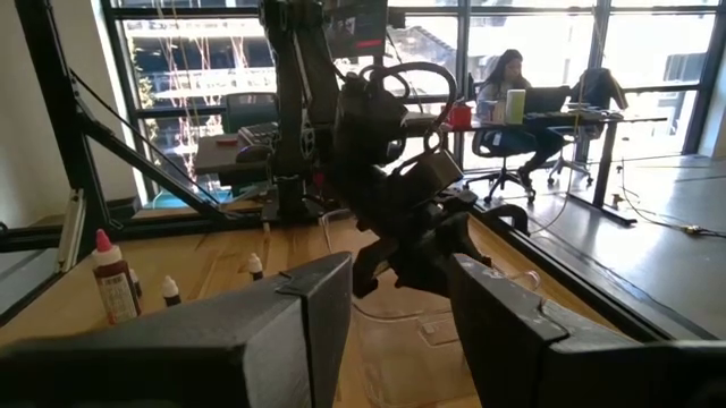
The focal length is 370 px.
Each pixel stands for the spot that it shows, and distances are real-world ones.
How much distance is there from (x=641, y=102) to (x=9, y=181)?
19.028 ft

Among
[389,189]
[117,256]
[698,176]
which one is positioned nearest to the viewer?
[389,189]

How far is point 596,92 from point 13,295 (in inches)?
145.91

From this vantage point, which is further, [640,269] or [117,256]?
[640,269]

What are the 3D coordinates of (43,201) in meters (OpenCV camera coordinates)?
(-2.593, -0.034, 2.905)

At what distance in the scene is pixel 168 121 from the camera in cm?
331.2

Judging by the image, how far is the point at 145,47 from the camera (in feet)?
10.31

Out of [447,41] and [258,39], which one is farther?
[447,41]

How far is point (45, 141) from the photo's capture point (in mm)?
2847

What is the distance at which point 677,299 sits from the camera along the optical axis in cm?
183.2

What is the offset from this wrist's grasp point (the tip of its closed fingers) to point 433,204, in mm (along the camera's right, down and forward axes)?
(54, -19, 263)

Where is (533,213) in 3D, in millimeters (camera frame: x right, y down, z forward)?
(1338, 67, 3003)

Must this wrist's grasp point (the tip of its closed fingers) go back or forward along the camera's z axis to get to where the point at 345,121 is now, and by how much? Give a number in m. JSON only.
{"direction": "forward", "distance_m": 0.229}

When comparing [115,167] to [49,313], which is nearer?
[49,313]

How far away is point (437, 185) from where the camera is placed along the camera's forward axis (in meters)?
0.34

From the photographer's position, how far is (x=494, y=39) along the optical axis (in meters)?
3.48

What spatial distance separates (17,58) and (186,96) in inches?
43.30

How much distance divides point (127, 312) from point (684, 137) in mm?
5414

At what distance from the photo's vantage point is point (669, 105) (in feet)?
13.16

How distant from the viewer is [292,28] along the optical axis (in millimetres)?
480

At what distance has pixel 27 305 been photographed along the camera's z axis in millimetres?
499

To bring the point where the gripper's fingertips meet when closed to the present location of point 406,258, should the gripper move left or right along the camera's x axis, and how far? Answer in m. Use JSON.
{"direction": "right", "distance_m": 0.023}

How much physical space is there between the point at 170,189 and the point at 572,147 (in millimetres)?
3913

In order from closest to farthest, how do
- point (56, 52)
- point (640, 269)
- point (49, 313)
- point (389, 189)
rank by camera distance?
point (389, 189) → point (49, 313) → point (56, 52) → point (640, 269)

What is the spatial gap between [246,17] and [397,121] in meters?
3.40

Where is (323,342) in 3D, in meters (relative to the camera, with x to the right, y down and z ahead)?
(-0.009, 0.027, 0.072)

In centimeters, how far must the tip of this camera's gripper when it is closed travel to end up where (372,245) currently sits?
20.3
